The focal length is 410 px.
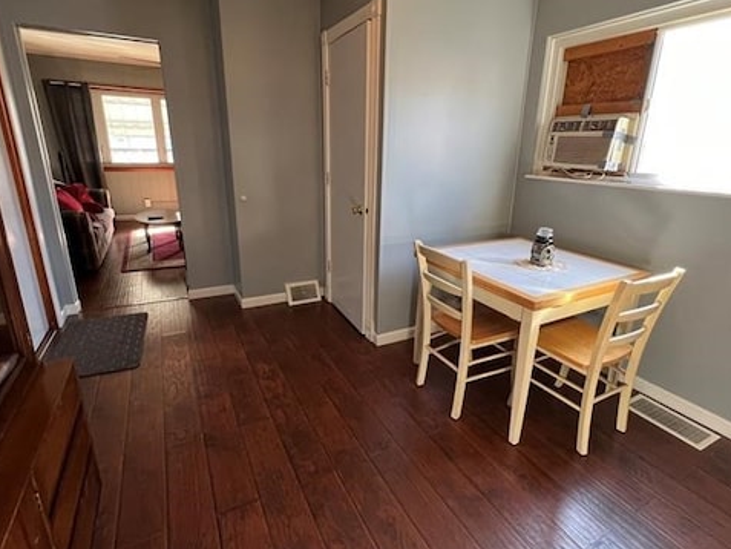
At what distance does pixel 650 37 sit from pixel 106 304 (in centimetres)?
422

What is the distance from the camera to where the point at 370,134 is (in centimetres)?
255

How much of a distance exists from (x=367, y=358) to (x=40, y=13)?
3075 mm

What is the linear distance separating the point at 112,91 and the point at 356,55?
17.8 feet

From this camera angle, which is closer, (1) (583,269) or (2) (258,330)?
(1) (583,269)

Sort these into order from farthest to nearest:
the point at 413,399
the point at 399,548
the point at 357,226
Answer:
1. the point at 357,226
2. the point at 413,399
3. the point at 399,548

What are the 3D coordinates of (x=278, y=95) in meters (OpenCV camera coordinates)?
(-0.65, -1.36, 3.12)

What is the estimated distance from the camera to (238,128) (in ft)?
10.1

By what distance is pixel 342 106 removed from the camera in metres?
2.88

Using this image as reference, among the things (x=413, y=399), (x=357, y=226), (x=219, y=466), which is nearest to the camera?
(x=219, y=466)

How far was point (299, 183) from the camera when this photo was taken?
339 cm

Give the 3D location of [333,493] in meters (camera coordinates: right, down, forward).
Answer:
(-0.12, 0.89, 1.68)

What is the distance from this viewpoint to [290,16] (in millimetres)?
3001

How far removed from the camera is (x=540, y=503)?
162cm

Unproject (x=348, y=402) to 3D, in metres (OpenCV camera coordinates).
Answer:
(-0.08, 0.70, 2.25)

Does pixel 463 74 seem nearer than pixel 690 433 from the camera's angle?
No

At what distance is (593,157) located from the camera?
2398mm

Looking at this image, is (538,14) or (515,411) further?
(538,14)

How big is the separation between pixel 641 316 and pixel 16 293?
2251mm

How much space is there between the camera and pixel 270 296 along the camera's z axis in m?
3.55

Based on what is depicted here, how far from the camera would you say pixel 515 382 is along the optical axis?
1.88 m

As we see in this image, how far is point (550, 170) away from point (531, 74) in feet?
2.22

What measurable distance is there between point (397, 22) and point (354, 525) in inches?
96.9
